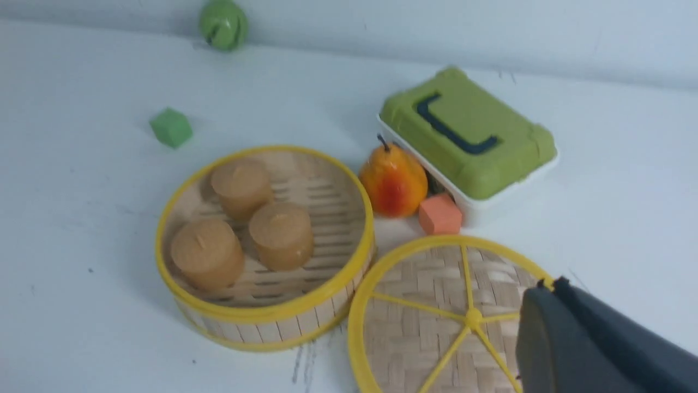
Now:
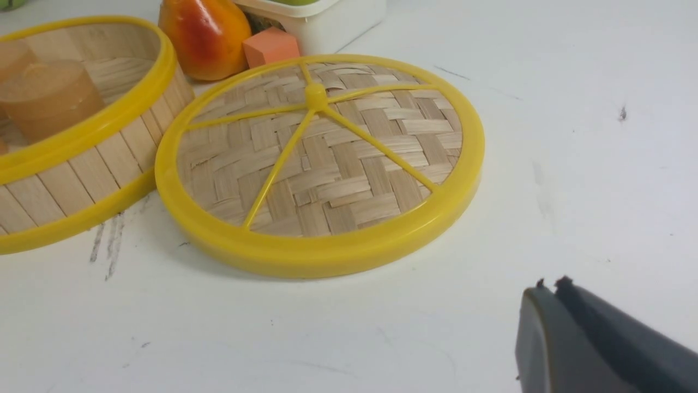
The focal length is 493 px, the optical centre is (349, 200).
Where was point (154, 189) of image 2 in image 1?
[336, 322]
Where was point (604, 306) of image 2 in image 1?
on the gripper
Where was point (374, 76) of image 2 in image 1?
[518, 289]
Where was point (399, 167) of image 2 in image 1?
out of view
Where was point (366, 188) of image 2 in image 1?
out of view
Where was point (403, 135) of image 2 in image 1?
hidden
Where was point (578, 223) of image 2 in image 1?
out of view
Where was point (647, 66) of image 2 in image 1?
out of view
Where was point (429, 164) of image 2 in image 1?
out of view
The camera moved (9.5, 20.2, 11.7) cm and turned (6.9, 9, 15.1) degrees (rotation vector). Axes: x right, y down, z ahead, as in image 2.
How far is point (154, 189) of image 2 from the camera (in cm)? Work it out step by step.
In image 1: (336, 322)
Lens distortion: small
Without the rotation = (336, 322) rotated by (-6.9, -9, -15.1) degrees = (299, 398)
Shift in y = 398 - 189 = 209 px
Pixels from centre = 398 - 200 = 198 px
Depth = (focal length · move down - pixels from centre · move ahead) / shift = (493 · 20.2 - 198 · 11.7) / 209 = (9958.6 - 2316.6) / 209 = 7642 / 209 = 36.6 cm
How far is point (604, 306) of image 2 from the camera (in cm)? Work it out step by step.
In image 1: it moves with the camera, so can't triangulate
Depth ≈ 10.3 cm
